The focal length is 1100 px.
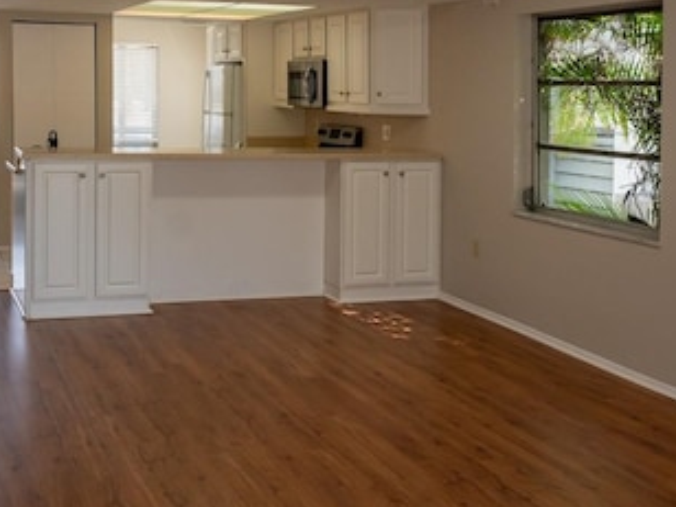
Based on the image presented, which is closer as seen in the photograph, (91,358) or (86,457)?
(86,457)

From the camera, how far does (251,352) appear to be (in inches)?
232

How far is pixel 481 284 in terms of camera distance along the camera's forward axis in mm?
6984

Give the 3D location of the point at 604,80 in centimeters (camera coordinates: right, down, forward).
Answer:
(143, -93, 595)

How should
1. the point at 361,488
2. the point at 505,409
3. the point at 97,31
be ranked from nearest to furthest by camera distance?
the point at 361,488, the point at 505,409, the point at 97,31

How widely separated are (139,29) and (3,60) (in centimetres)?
175

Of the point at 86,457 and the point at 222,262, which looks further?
the point at 222,262

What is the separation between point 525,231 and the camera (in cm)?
646

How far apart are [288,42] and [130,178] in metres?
3.00

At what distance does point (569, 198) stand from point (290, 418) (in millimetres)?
2403

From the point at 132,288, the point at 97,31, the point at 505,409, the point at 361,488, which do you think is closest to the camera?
the point at 361,488

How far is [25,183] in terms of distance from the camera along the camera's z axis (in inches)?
259

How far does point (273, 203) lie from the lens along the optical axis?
24.2 feet

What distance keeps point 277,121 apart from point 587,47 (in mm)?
4228

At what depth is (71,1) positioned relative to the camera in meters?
7.76

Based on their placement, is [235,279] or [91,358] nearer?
[91,358]

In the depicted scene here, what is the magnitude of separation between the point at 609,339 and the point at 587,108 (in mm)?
1278

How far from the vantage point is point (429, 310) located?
7123 millimetres

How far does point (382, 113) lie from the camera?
7.64m

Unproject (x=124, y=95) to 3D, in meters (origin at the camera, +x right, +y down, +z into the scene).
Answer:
(-2.09, -1.54, 10.55)

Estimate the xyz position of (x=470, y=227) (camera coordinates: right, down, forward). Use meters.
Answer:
(0.84, -0.17, 7.08)

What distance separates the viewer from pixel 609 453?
4435mm

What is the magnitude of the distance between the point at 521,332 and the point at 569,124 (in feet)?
4.09
